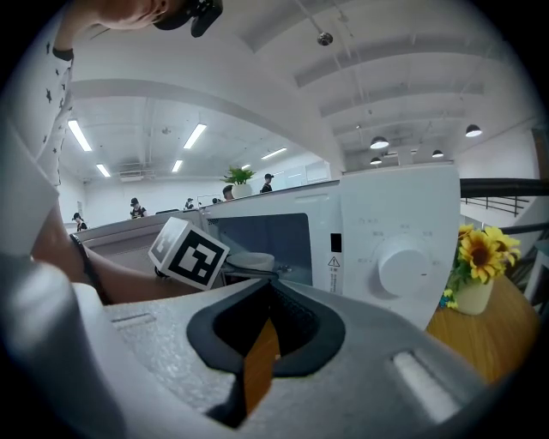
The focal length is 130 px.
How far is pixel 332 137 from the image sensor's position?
388.2 centimetres

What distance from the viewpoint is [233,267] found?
7.63 inches

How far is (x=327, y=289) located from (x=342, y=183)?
0.136 m

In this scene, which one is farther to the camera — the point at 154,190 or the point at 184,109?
the point at 154,190

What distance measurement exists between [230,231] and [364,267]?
1.235 ft

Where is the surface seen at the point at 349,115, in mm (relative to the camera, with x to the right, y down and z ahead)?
(2307, -3102, 2982)

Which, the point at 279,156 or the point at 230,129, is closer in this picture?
the point at 230,129

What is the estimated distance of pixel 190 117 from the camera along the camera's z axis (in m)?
2.462

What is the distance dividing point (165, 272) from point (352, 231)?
18.9cm

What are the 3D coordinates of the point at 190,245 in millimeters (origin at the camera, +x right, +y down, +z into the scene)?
(-97, 33, 134)

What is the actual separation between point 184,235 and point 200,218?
8.30 inches

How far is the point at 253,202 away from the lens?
7.90 inches

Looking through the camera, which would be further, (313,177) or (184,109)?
(313,177)

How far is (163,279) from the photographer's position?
143 millimetres

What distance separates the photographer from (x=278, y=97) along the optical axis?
1.734 meters

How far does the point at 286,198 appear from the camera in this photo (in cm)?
16.6

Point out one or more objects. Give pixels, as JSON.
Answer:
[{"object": "dial", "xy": [404, 266]}]

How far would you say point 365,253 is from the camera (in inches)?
3.65
